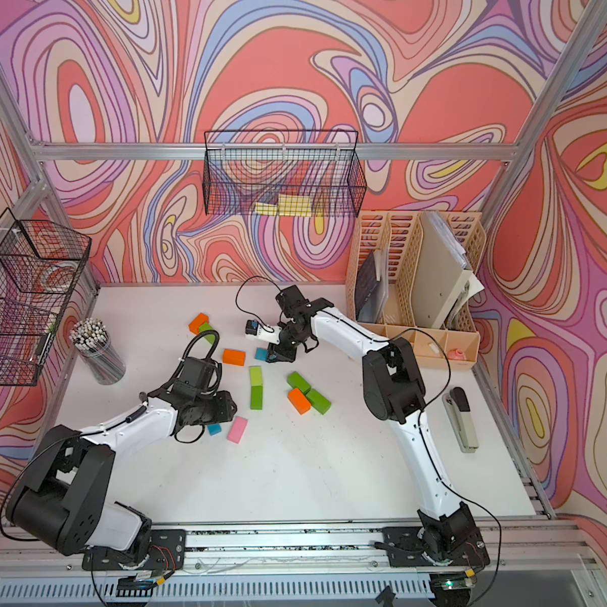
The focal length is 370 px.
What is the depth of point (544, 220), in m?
0.85
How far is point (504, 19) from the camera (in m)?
0.74
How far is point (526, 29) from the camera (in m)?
0.75
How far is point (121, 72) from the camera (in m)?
0.80
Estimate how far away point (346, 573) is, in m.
0.73
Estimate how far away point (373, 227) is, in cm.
111.8
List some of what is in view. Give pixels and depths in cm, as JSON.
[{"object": "green block", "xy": [256, 393], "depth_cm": 97.4}, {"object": "green block", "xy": [295, 380], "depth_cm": 98.8}, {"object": "aluminium front rail", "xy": [548, 547], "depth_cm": 76.7}, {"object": "dark tablet in organizer", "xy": [371, 295], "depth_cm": 106.0}, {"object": "pink block", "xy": [238, 425], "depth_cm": 92.0}, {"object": "white folder in organizer", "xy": [443, 280], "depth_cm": 88.3}]
